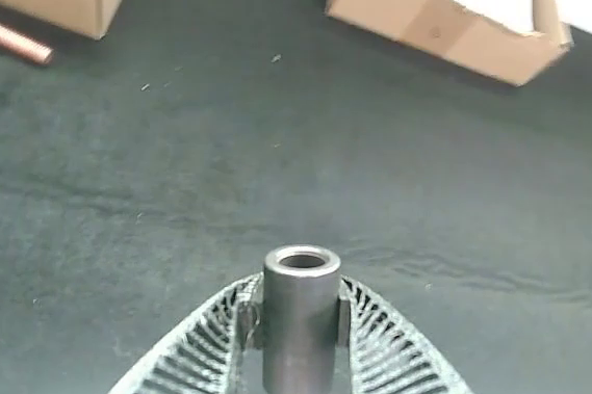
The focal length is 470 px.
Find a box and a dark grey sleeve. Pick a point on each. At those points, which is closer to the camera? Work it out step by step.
Box: pixel (441, 14), depth ≈ 34.6 cm
Dark grey sleeve: pixel (301, 325), depth ≈ 11.7 cm
Comparison: 11.7 < 34.6
Closer to the camera: dark grey sleeve
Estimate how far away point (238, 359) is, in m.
0.099
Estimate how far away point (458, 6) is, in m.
0.340
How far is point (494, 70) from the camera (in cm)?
39.3
